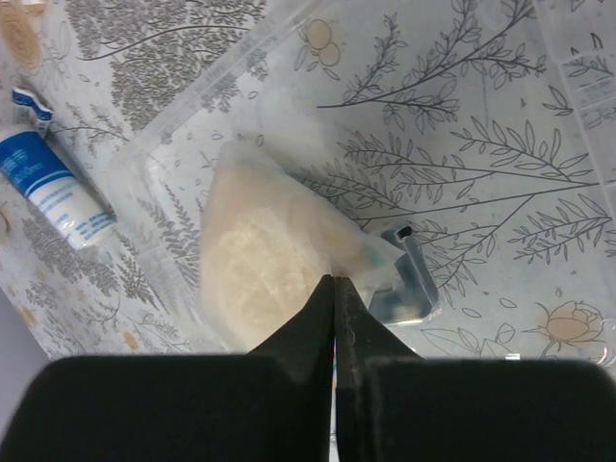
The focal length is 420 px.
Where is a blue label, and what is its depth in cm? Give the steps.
Position in the image: (24, 158)
Endpoints: (11, 181), (49, 149)
Span in pixels = √((49 - 11)² + (181 - 149)²) = 50 px
True span ≈ 2.9 cm
Distance from the camera = focal length × true span / span in pixels = 420 × 2.9 / 50 = 24.4 cm
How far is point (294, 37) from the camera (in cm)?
15.0
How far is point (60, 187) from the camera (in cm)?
25.8
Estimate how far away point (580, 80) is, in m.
0.111
